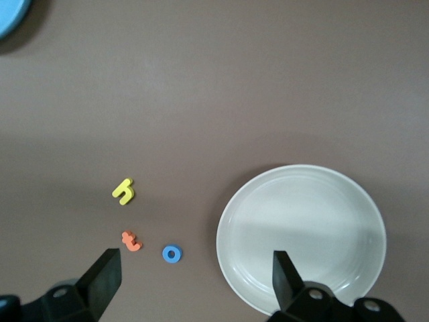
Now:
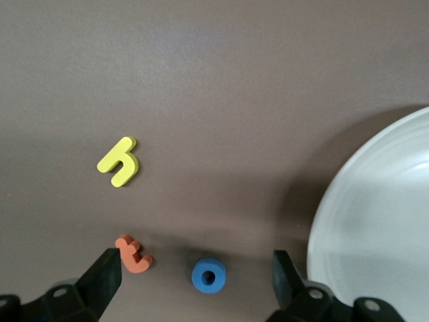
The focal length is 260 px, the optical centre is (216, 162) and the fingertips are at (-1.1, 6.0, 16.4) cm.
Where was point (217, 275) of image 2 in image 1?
[176, 253]
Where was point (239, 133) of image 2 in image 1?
[188, 176]
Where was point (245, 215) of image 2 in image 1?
[190, 221]
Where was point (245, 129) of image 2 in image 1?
[191, 174]
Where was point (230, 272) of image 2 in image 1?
[183, 251]
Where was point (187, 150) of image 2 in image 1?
[160, 185]
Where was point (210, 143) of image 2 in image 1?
[172, 181]
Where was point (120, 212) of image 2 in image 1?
[124, 218]
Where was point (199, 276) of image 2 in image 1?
[166, 253]
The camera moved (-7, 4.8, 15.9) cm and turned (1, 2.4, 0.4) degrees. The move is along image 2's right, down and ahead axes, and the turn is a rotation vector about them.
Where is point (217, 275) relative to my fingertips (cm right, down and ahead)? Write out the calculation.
Match in image 1: (176, 253)
Lens distortion: small
With the camera's turn undone = (176, 253) rotated by (-1, -2.4, -0.4) degrees = (165, 259)
Parallax in x = 165 - 217 = -52 px
Pixels from centre = 165 - 216 = -51 px
Depth = (focal length * move right - pixels from centre * move ahead) / parallax = (260 * (-7) - (-51) * 15.9) / (-52) = (-1820 - (-810.9)) / (-52) = -1009.1 / (-52) = 19.4 cm
Right of the camera = (x - centre x) * depth / focal length = (217 - 216) * 19.4 / 260 = 0.1 cm
Down from the camera = (y - centre y) * depth / focal length = (275 - 162) * 19.4 / 260 = 8.4 cm
Offset = (right, down, depth) - fingertips = (0.1, 8.4, 19.4) - (-1.1, 6.0, 16.4) = (1.2, 2.4, 3.0) cm
Between the fingers? no
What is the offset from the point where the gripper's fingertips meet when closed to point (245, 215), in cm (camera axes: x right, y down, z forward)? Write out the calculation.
Match in image 1: (190, 221)
Lens distortion: small
With the camera's turn undone = (190, 221) rotated by (-1, -2.4, -0.4) degrees = (179, 226)
Parallax in x = 179 - 245 = -66 px
Pixels from centre = 179 - 216 = -37 px
Depth = (focal length * move right - pixels from centre * move ahead) / parallax = (260 * (-7) - (-37) * 15.9) / (-66) = (-1820 - (-588.3)) / (-66) = -1231.7 / (-66) = 18.7 cm
Right of the camera = (x - centre x) * depth / focal length = (245 - 216) * 18.7 / 260 = 2.1 cm
Down from the camera = (y - centre y) * depth / focal length = (215 - 162) * 18.7 / 260 = 3.8 cm
Offset = (right, down, depth) - fingertips = (2.1, 3.8, 18.7) - (-1.1, 6.0, 16.4) = (3.2, -2.2, 2.3) cm
Between the fingers? no
